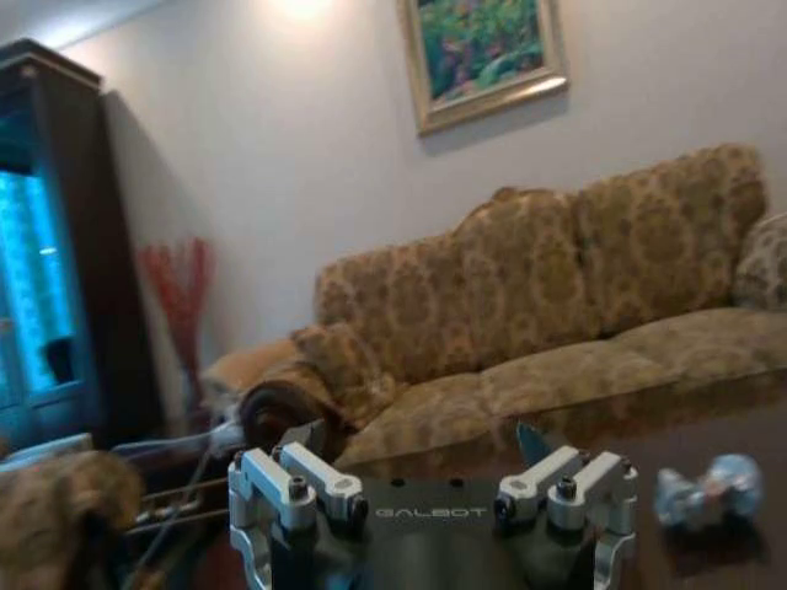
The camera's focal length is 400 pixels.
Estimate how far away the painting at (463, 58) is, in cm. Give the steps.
Physical span ≈ 76.3 cm
Opposite edges: (410, 67), (561, 44)
Span in the image = √((561 − 410)² + (67 − 44)²) = 153 px
Distance = focal length × physical span ÷ span in the image = 400 × 76.3 ÷ 153 = 199.5 cm
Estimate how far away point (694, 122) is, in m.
1.924
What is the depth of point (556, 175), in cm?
203.8
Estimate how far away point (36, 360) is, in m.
2.149
